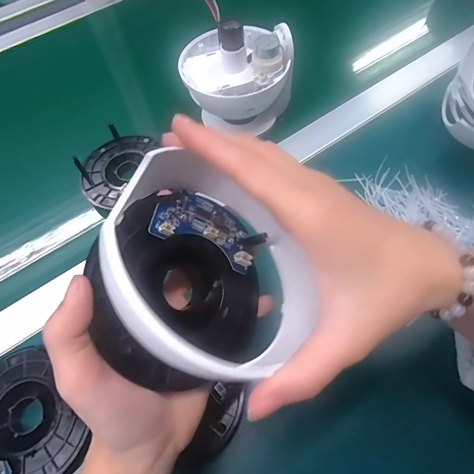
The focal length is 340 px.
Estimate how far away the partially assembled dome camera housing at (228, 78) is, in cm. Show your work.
Opposite edges: (178, 71), (293, 71)
Real size ≈ 13.2 cm
Apparent size = 293 − 178 = 115 px
Distance from the camera = focal length × real size ÷ apparent size = 340 × 13.2 ÷ 115 = 39.0 cm
